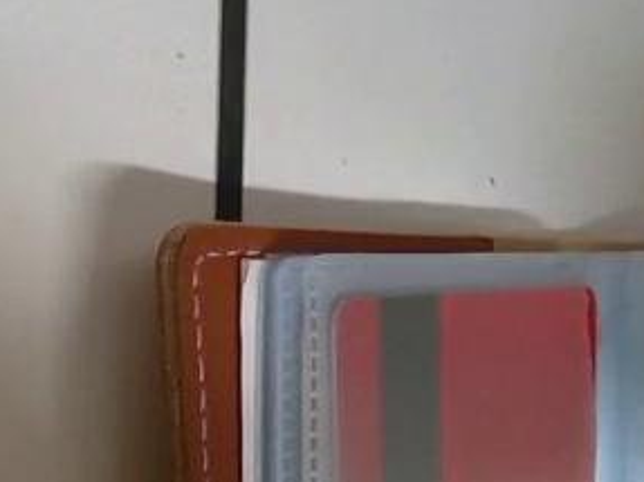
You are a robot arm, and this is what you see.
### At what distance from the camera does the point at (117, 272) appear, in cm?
9.3 cm.

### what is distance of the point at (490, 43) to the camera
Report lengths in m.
0.135 m.

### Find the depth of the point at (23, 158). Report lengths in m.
0.087 m.

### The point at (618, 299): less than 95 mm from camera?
No.

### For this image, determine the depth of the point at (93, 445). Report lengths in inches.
3.5 in.

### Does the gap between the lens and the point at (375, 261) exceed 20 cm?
No.

